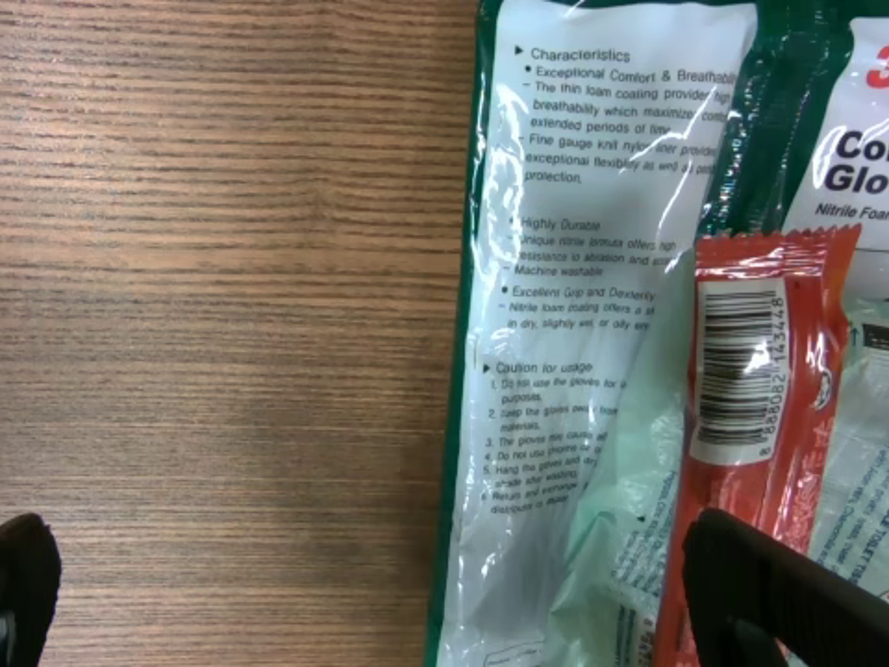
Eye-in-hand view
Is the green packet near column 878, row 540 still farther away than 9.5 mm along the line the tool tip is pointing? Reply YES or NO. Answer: YES
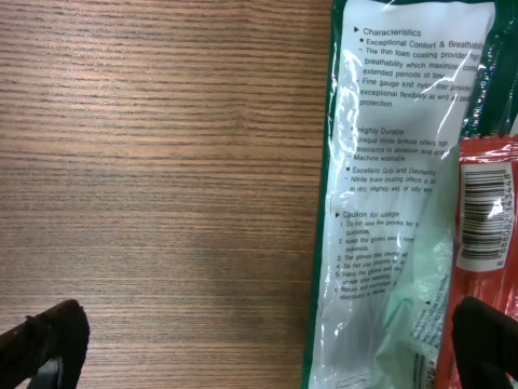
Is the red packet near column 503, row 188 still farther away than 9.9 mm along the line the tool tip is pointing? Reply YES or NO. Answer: YES
